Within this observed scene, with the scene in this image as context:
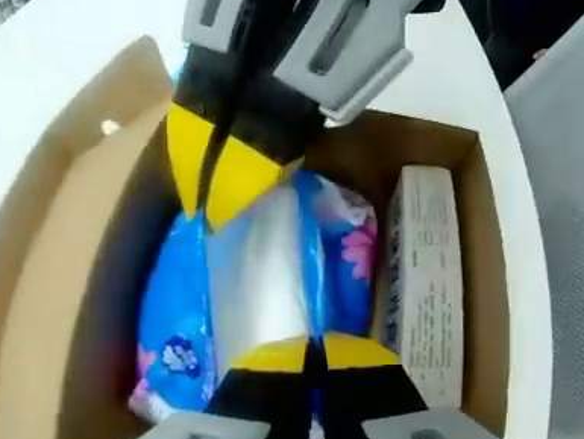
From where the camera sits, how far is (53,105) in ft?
0.93

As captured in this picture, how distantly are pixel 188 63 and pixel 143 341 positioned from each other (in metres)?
0.11

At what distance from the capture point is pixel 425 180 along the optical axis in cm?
14.8

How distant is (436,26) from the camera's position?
345 millimetres

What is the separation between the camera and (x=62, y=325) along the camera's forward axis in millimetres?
97

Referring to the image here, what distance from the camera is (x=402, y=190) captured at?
0.15 metres

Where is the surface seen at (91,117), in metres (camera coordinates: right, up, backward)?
(-0.141, 0.066, -0.183)

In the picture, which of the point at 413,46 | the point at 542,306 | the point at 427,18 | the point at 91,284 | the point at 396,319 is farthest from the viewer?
the point at 427,18

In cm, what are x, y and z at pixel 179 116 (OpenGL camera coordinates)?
(-4.0, 3.5, -10.3)

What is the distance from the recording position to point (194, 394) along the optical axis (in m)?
0.11

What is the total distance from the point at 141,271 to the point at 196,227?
1.57 inches

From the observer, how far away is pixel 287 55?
0.08 metres

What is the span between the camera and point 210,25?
3.50 inches

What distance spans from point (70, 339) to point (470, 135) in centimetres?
19.2

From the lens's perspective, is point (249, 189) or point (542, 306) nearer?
point (249, 189)

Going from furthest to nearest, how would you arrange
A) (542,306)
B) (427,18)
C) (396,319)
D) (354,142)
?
(427,18) → (542,306) → (354,142) → (396,319)

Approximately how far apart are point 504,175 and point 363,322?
0.637ft

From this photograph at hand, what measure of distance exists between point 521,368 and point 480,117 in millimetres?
228

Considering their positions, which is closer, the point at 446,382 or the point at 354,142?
the point at 446,382

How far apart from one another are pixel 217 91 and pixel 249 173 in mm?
29

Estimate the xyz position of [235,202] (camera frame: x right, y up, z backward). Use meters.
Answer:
(-0.019, 0.006, -0.108)

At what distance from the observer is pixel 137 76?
5.94 inches

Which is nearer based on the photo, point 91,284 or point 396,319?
point 91,284
